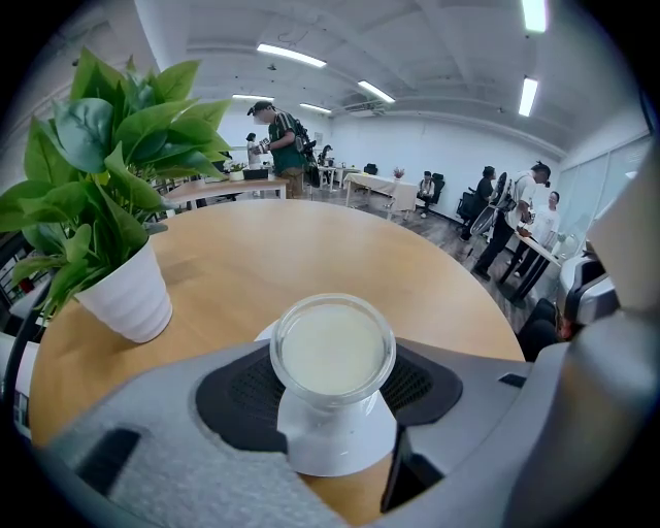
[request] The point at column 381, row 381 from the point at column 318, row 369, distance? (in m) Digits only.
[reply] 0.030
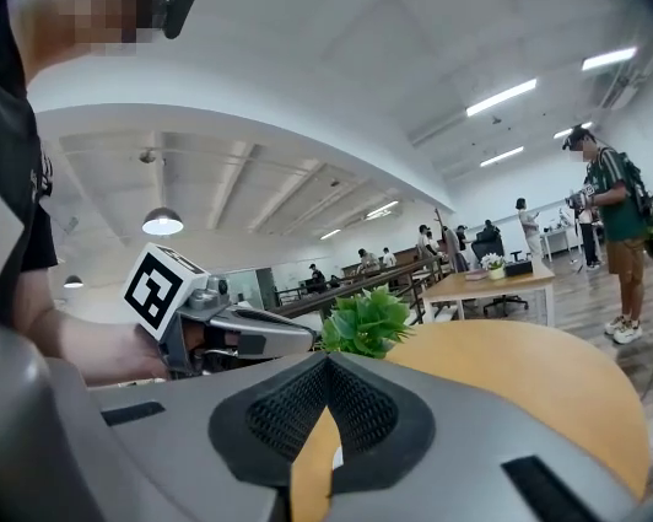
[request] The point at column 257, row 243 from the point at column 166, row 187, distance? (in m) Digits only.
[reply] 3.457
